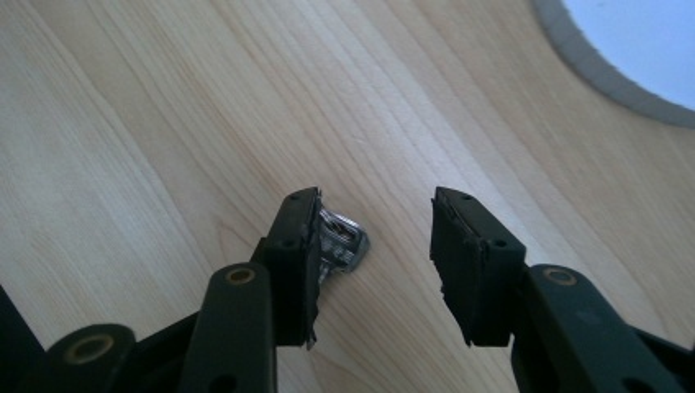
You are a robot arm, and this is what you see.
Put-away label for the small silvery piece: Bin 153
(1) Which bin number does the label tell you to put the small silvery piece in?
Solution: Bin 153
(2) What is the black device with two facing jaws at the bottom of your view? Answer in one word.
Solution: Gripper
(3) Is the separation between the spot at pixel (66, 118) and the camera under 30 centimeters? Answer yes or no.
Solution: yes
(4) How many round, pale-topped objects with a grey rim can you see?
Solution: There is one, partly in view at the top right.
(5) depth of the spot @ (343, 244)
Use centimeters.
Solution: 15.5 centimeters
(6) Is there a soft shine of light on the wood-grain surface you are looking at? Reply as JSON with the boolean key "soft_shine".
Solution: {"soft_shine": true}
